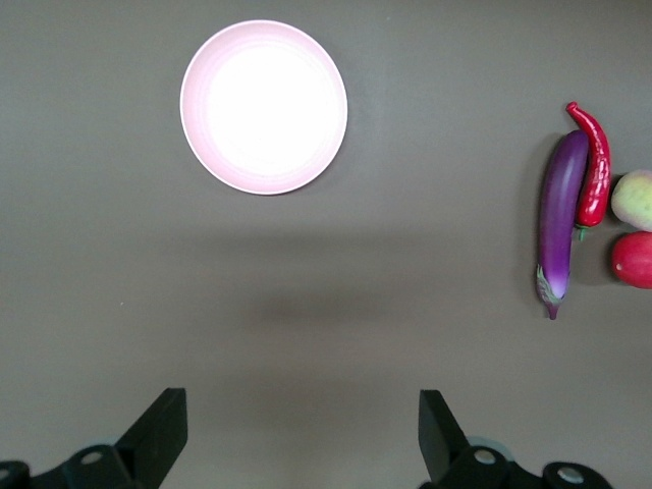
Hey, how wide's the pink plate? Answer in inches. Round it. Answer in JSON. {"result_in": 8}
Actual length of the long glossy purple eggplant, please. Answer in inches. Round it. Answer in JSON. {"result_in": 9}
